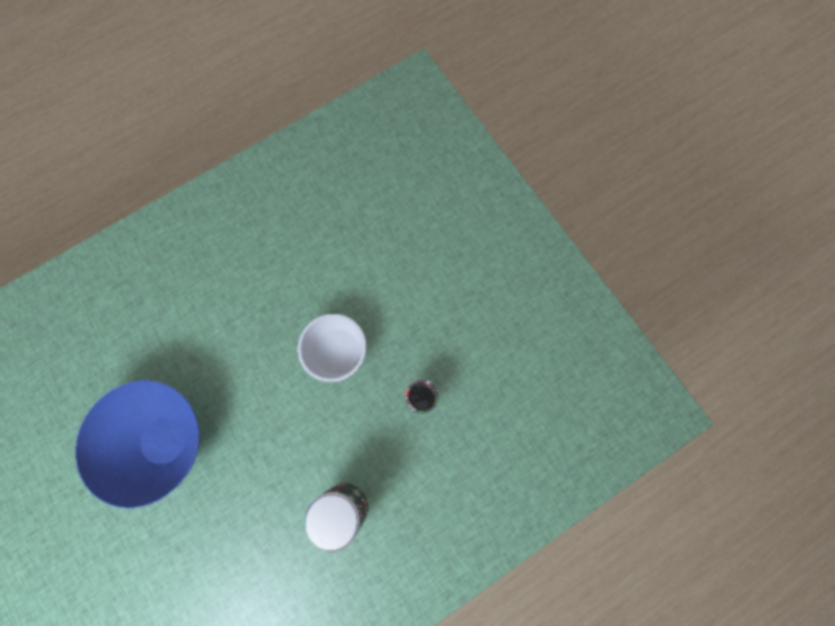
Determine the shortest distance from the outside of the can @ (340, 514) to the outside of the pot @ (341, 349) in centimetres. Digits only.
15.4

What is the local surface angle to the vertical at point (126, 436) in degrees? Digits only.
46

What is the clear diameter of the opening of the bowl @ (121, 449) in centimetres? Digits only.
17.6

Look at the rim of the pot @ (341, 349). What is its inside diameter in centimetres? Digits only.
9.8

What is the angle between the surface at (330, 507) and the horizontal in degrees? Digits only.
0

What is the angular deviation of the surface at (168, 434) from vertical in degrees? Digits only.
90

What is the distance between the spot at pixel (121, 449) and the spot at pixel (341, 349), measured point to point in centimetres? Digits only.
37.0

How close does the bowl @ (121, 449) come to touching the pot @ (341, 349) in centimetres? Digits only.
16.8

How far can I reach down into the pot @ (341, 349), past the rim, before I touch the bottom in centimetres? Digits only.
4.3

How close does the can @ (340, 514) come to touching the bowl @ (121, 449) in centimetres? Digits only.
18.3

